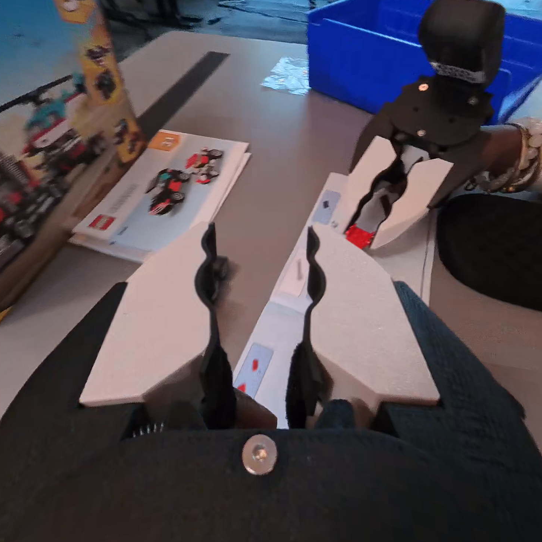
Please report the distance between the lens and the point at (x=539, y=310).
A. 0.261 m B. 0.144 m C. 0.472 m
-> A
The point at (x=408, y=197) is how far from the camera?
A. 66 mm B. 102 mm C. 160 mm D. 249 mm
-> D
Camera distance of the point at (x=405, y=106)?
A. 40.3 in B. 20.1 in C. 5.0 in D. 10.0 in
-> D
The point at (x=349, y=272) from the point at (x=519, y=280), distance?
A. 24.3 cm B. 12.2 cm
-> A
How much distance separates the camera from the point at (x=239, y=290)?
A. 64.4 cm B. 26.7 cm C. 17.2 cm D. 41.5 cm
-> B
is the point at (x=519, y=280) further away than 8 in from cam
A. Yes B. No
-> A
